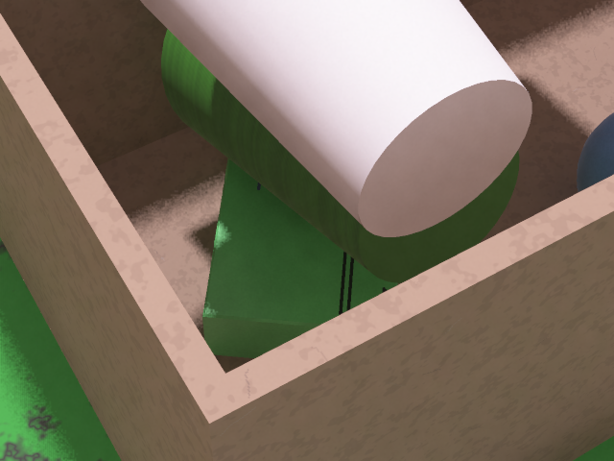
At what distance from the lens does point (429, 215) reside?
285 millimetres

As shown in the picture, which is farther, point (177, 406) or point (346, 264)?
point (346, 264)

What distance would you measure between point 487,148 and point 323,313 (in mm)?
122

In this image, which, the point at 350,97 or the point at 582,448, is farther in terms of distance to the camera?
the point at 582,448

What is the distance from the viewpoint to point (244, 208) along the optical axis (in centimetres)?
40.5

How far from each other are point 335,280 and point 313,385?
0.562 feet

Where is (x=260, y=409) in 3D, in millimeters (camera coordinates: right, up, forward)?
(-9, -34, 213)

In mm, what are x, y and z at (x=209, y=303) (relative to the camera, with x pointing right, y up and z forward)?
(-33, -24, 383)

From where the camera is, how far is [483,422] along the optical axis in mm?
297

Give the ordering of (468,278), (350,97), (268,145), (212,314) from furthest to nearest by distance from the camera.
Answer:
(212,314) → (268,145) → (350,97) → (468,278)

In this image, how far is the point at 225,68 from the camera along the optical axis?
0.287 metres

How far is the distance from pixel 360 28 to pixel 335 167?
3.2 cm

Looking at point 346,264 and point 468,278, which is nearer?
point 468,278

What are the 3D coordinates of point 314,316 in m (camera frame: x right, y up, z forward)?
(0.002, -0.029, 0.381)

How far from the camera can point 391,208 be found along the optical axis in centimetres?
27.2

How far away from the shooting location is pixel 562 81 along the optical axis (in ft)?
1.580

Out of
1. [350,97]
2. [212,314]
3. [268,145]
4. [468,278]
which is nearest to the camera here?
[468,278]

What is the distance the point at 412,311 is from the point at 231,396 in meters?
0.039

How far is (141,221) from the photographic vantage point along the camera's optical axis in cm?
43.4

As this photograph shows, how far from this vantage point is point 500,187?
34.3 cm

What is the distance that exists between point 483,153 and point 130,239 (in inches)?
3.70

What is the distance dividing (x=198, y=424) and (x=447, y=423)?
8.6 centimetres

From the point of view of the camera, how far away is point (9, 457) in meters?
0.381
